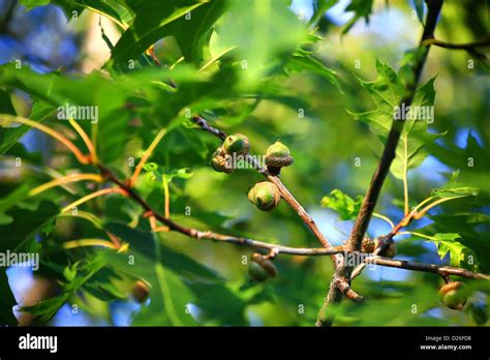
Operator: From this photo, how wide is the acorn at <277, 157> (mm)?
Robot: 15
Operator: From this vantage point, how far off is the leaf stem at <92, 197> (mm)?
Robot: 474
